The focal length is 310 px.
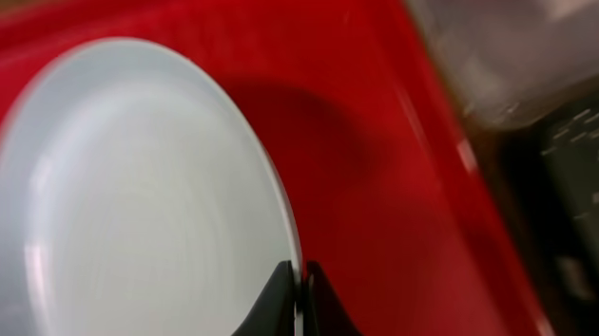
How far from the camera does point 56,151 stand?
14.4cm

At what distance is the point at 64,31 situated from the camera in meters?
0.189

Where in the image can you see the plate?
[140,186]

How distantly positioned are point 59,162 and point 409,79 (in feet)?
0.624

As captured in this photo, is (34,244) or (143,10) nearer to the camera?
(34,244)

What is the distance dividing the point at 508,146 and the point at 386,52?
9.3 cm

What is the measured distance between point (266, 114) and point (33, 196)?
0.123 m

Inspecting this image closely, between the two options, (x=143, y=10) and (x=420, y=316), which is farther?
(x=143, y=10)

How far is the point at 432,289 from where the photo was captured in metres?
0.174

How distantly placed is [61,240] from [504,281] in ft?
0.747

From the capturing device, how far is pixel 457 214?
0.585ft

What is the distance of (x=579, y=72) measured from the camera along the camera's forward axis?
191mm

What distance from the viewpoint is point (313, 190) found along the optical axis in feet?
0.595

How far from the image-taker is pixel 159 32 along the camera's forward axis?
0.636 ft

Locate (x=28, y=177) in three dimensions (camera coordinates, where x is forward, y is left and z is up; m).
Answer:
(0.146, 0.128, -0.005)

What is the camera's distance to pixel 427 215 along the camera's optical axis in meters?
0.180

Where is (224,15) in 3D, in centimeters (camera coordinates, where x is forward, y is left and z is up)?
(19.6, 4.7, 9.7)

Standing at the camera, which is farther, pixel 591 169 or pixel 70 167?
pixel 591 169
